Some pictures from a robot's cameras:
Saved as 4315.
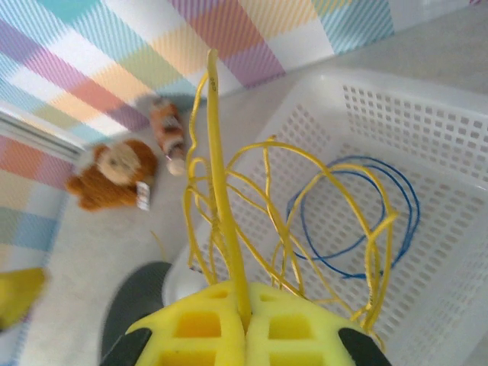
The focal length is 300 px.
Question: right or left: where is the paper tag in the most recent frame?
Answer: Left

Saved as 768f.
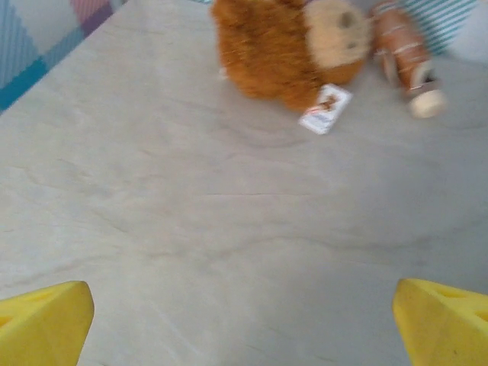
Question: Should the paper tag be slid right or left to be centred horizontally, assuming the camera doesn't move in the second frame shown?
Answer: Left

